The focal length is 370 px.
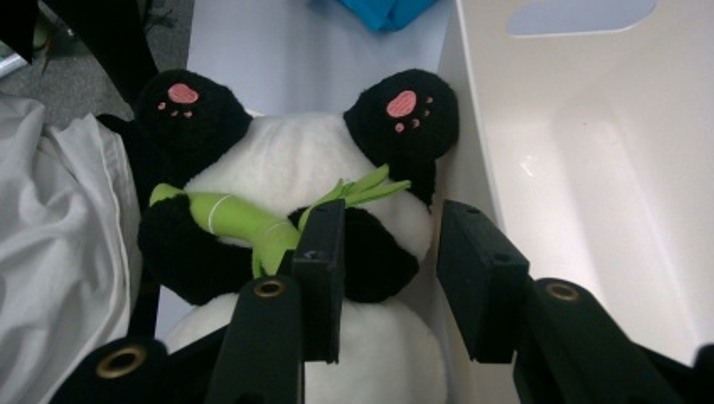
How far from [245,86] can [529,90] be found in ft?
0.778

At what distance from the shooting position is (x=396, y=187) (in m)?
0.157

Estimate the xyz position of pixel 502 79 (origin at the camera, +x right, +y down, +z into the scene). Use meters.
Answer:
(0.105, -0.088, 0.264)

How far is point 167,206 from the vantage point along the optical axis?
0.173 m

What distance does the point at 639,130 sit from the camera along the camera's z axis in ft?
0.953

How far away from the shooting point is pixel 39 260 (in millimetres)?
283

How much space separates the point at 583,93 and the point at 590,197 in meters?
0.083

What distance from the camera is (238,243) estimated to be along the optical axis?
176mm

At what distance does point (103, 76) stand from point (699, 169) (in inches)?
58.69

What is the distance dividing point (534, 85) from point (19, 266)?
41.5 centimetres

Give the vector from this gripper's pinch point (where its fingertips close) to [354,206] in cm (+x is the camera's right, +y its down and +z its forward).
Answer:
(-1.0, -0.4, 5.7)

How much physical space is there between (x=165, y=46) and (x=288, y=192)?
1320 mm

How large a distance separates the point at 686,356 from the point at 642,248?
2.85 inches

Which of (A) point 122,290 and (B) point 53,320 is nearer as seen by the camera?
(B) point 53,320

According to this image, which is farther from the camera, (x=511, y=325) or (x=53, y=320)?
(x=53, y=320)

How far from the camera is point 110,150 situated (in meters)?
0.354

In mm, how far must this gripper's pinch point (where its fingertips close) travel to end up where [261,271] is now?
68

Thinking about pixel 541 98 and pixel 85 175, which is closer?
pixel 541 98

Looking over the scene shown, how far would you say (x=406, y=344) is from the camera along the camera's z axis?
0.562 feet

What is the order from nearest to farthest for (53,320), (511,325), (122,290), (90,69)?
(511,325) → (53,320) → (122,290) → (90,69)

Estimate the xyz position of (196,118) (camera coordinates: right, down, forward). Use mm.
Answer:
(-77, -40, 173)

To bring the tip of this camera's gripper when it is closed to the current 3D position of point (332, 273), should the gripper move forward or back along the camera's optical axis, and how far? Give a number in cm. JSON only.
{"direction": "back", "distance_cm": 3.8}

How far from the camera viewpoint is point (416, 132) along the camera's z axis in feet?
0.540

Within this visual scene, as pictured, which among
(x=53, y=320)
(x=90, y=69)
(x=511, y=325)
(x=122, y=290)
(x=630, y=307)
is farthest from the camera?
(x=90, y=69)

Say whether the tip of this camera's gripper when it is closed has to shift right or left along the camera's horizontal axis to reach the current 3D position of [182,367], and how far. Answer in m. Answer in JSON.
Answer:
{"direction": "left", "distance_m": 0.037}

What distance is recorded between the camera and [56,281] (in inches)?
11.16

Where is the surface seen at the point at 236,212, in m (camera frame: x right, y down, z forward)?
(-0.054, 0.005, 0.164)
